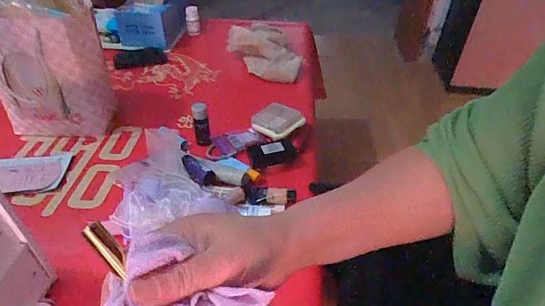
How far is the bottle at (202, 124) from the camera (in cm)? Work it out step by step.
Opposite edges: (198, 102), (204, 146)
Physical span ≈ 6.9 cm
Span in pixels = √((204 - 198)² + (146 - 102)²) = 44 px
Focal length ≈ 360 px
Depth = focal length · physical span / span in pixels = 360 · 6.9 / 44 = 56.5 cm
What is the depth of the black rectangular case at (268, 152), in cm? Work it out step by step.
Opposite edges: (249, 158), (296, 148)
Physical span ≈ 7.2 cm
Span in pixels = √((296 - 249)² + (158 - 148)²) = 48 px
Depth = focal length · physical span / span in pixels = 360 · 7.2 / 48 = 54.0 cm
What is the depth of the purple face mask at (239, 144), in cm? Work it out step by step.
Opposite edges: (205, 154), (266, 137)
Physical span ≈ 10.1 cm
Span in pixels = √((266 - 205)² + (154 - 137)²) = 63 px
Depth = focal length · physical span / span in pixels = 360 · 10.1 / 63 = 57.7 cm
